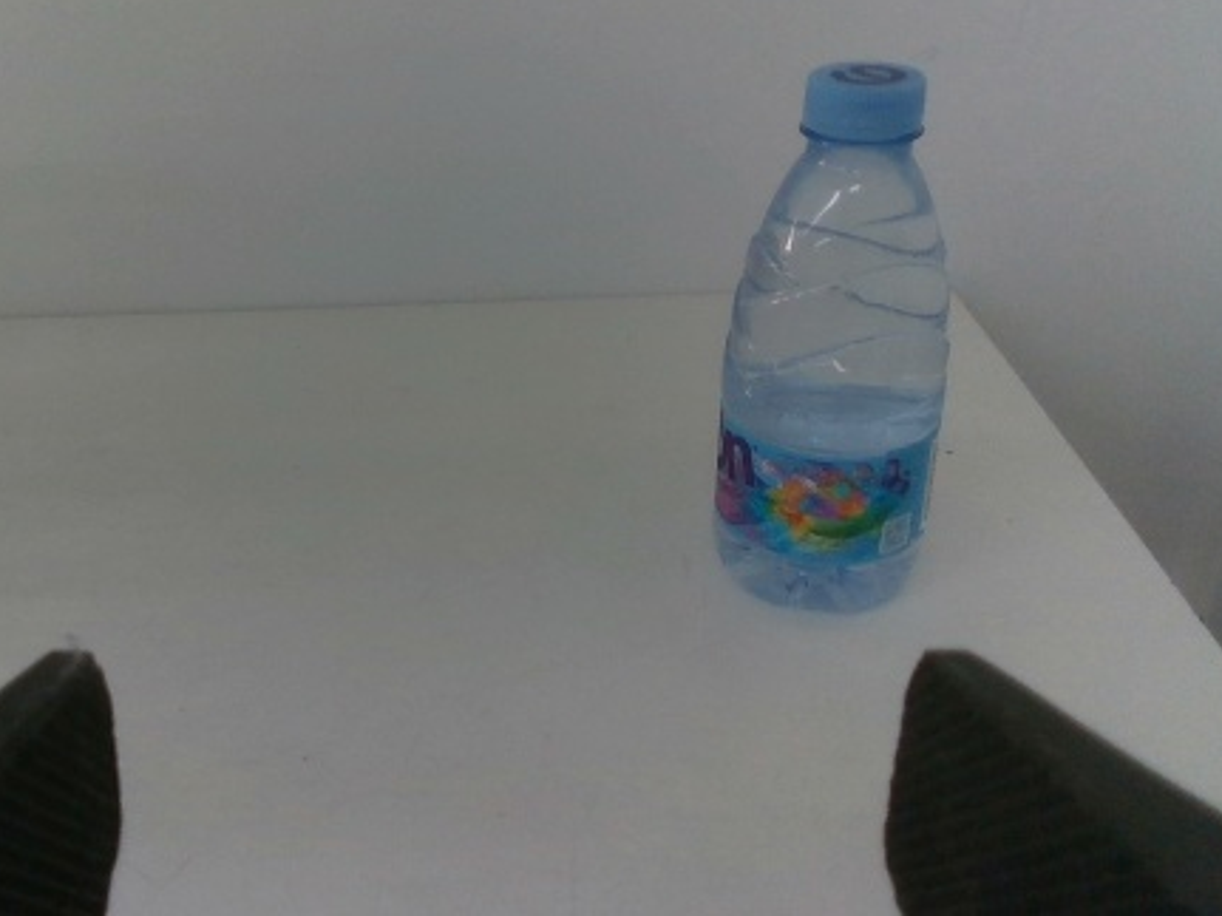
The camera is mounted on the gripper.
**If you set the blue cap at (869, 95) next to the bottle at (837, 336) on a table, which would be smaller?**
The blue cap.

**hey, quick one: which side does the bottle need to scoot toward to be centred horizontally in the picture?**
Left.

**left or right: which way must the blue cap at (869, 95) shift to be centred horizontally in the frame?**
Left.

